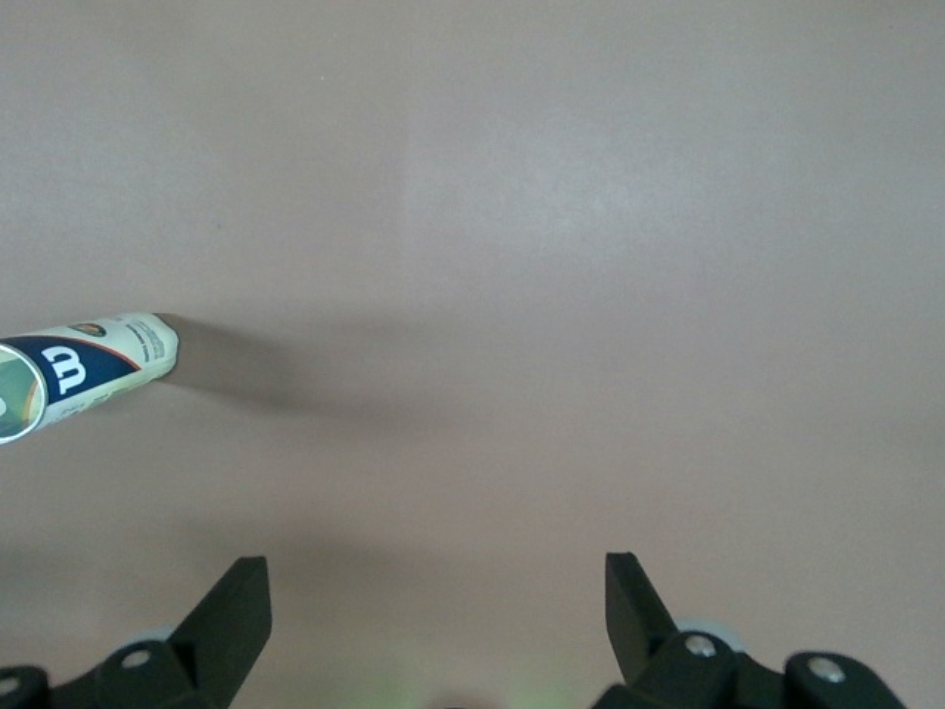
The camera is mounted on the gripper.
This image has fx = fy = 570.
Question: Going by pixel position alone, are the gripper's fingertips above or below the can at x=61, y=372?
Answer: Below.

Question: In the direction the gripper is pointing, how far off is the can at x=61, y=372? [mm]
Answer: Approximately 274 millimeters.

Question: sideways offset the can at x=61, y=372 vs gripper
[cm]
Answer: 30.3 centimeters to the left.

